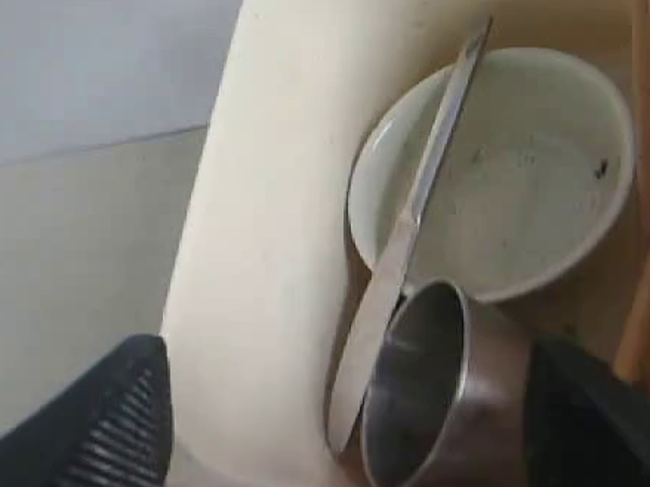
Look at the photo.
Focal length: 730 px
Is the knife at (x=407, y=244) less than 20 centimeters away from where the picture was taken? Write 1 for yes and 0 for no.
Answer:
0
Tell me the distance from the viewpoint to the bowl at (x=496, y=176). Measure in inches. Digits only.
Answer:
13.9
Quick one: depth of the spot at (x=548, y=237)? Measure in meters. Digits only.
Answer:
0.326
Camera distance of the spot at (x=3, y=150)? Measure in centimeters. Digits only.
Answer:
61.0
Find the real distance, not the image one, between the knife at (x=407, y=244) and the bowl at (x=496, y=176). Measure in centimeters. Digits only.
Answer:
6.1
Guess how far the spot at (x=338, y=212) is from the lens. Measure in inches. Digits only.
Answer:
13.5
